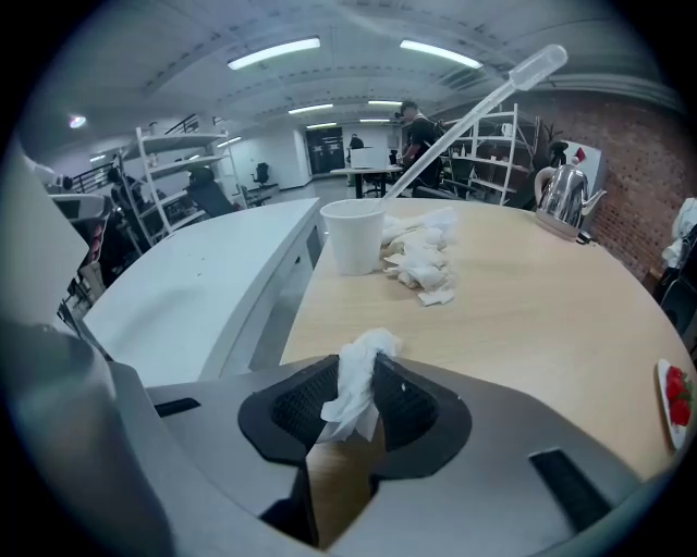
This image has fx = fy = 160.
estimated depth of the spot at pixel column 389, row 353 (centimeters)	10.8
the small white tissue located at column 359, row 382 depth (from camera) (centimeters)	9.7
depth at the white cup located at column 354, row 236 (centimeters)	15.5
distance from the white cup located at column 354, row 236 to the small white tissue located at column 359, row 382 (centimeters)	12.2
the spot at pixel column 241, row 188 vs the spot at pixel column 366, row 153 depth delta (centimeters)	112.8
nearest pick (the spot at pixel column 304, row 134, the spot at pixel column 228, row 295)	spot at pixel column 228, row 295
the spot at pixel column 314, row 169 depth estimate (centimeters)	552.0
